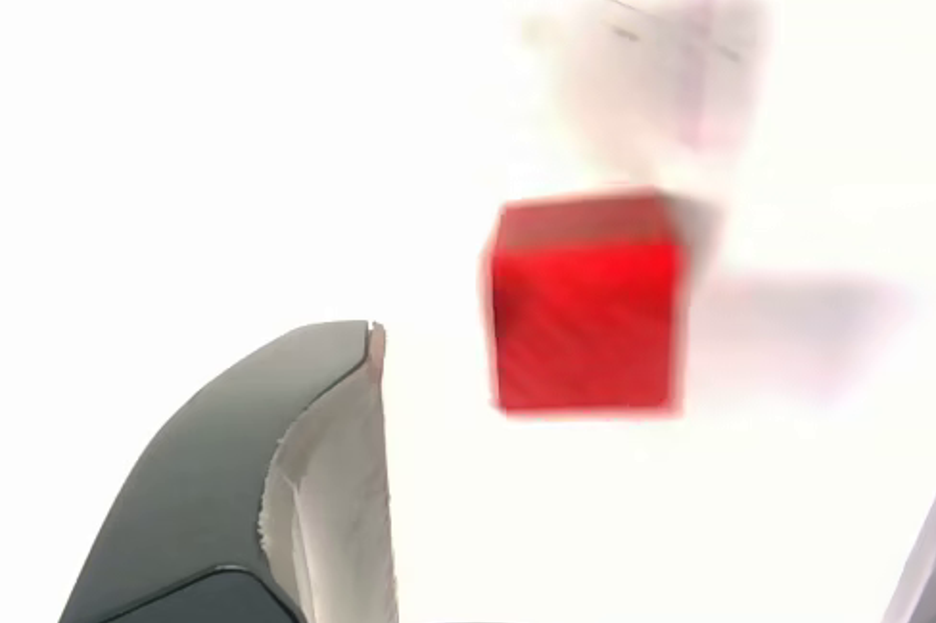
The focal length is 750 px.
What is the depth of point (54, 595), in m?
0.307
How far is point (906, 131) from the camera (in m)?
0.167
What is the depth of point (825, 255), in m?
0.183
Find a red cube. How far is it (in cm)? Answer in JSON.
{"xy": [587, 303], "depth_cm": 16.1}
